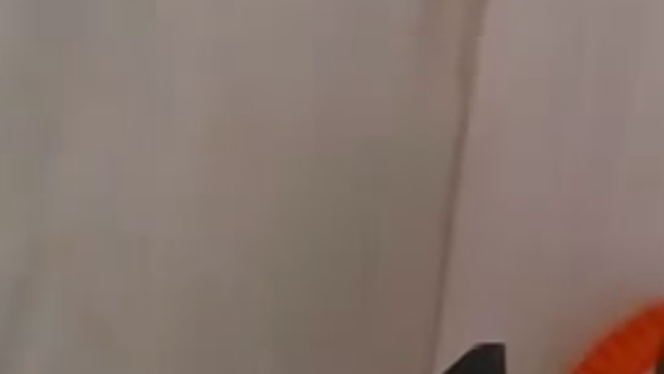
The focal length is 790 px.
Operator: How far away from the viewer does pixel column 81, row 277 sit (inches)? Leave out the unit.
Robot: 5.4
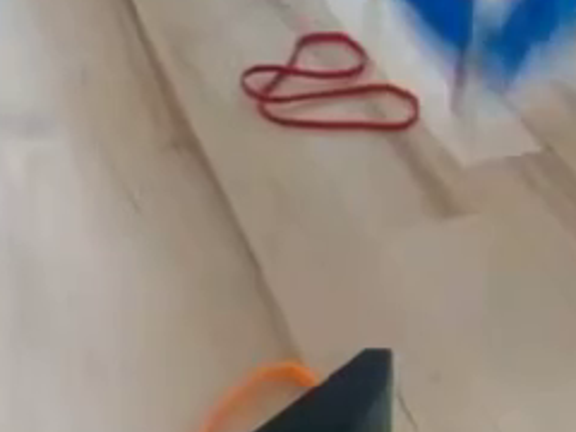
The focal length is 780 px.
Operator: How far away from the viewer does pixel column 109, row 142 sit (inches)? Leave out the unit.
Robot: 12.6
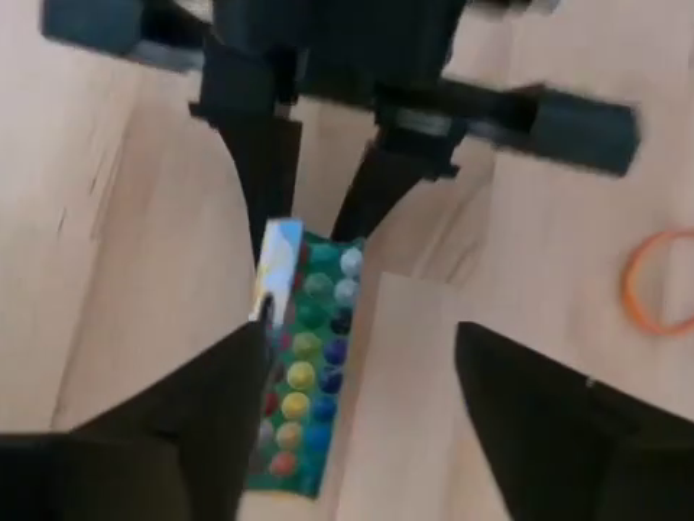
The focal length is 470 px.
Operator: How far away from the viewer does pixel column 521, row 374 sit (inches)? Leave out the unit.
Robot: 3.1
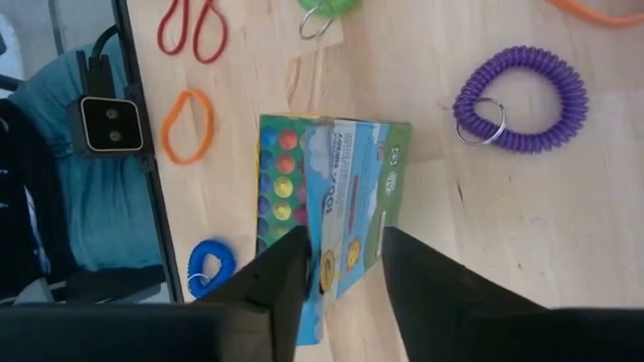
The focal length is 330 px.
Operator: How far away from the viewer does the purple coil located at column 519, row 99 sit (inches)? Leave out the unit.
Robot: 6.1
